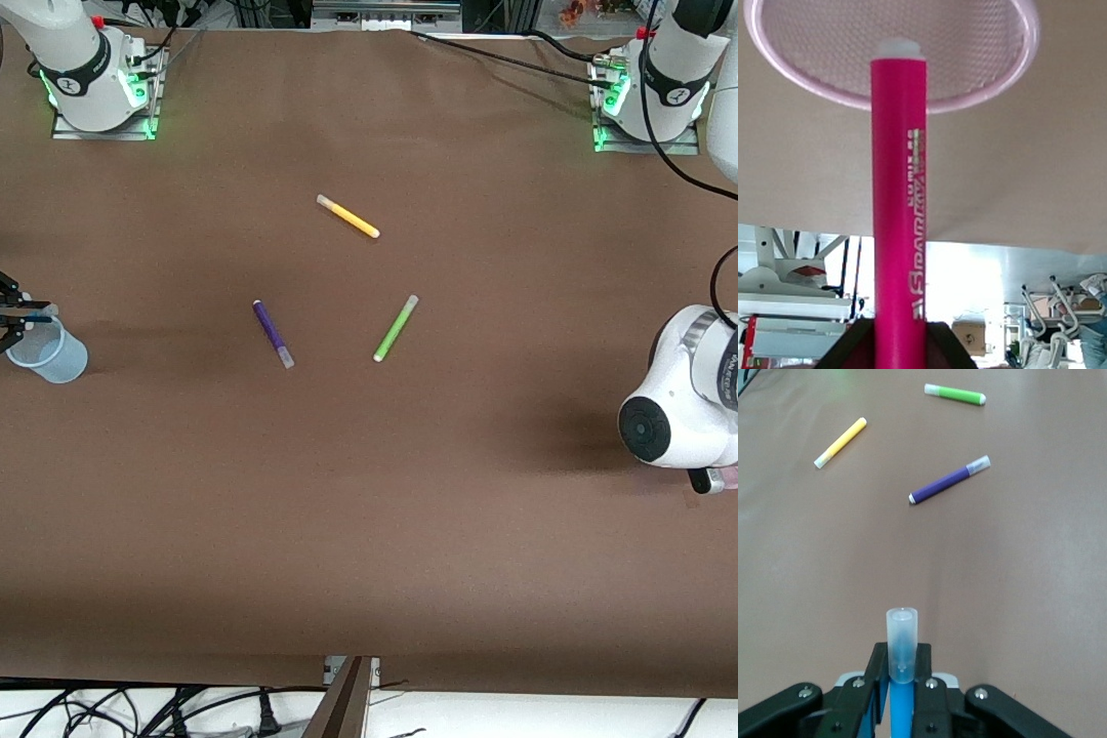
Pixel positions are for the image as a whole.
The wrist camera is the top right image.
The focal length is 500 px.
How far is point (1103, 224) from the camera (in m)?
0.648
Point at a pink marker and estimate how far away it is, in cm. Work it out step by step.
Location: (899, 199)
Edges: (874, 247), (924, 247)
Size in the image = 924 - 874 = 50 px
True size ≈ 1.4 cm
Distance = focal length * true size / size in the image = 500 * 1.4 / 50 = 14.0 cm
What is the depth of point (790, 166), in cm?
50.7
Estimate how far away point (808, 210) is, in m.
0.646
